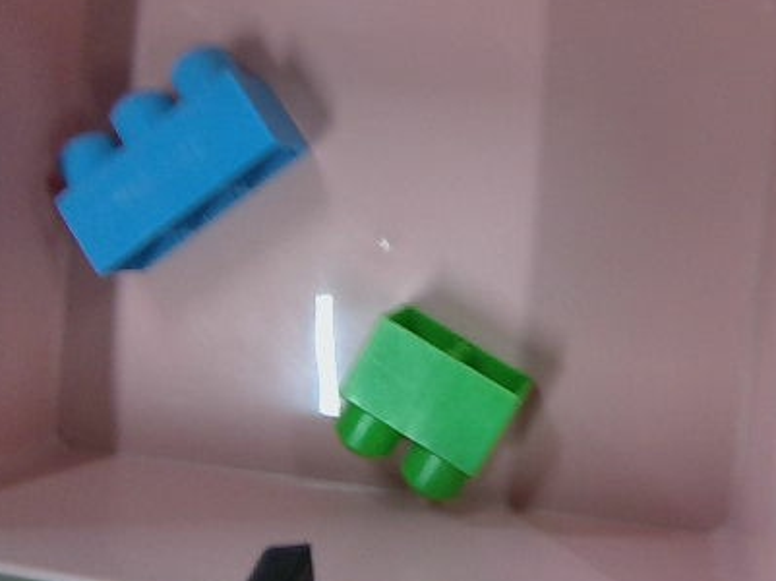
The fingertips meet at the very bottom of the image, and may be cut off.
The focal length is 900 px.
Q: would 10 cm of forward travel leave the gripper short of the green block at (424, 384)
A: Yes.
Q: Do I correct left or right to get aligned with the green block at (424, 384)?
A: The green block at (424, 384)? left.
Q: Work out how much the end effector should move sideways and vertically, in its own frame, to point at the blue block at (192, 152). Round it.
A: Move 6 in to the left and 3 in up.
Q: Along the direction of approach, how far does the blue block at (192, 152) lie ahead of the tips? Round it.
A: 8 in forward.
